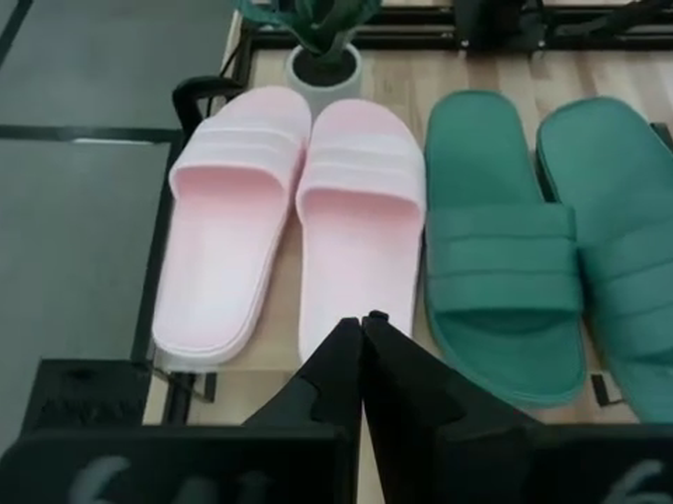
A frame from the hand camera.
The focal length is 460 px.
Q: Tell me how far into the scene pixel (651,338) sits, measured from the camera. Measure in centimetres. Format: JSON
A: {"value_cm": 28.3}
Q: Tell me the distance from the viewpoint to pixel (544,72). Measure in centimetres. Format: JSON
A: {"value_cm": 66.9}
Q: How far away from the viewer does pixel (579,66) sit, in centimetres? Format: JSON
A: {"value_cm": 67.3}
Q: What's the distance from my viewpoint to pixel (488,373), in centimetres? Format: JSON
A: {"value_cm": 30.7}
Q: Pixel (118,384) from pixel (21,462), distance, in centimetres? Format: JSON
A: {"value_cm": 79.1}
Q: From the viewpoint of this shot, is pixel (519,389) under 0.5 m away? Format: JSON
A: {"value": true}
